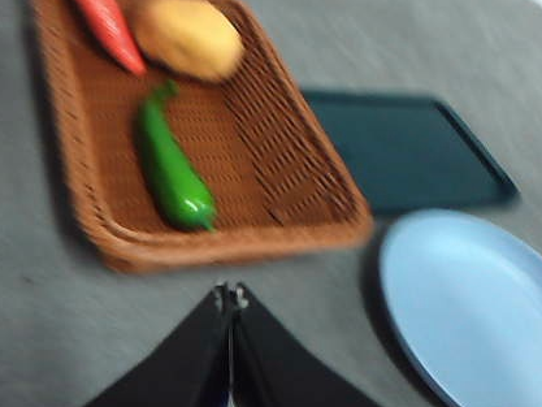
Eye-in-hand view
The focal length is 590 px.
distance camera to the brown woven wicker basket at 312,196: 42.4 centimeters
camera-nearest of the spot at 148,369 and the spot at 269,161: the spot at 148,369
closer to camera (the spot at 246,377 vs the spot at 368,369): the spot at 246,377
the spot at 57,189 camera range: 38.3 centimeters
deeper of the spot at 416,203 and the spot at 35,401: the spot at 416,203
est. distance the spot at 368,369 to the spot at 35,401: 20.8 centimeters
